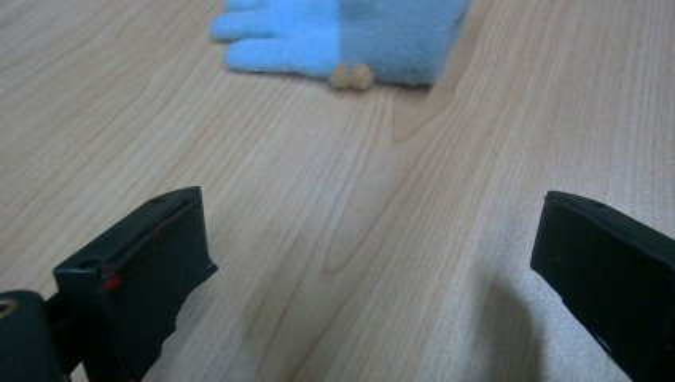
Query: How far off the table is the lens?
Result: The camera is 11.0 centimetres above the table.
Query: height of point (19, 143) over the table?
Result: Measured up from the table, point (19, 143) is at 0.0 centimetres.
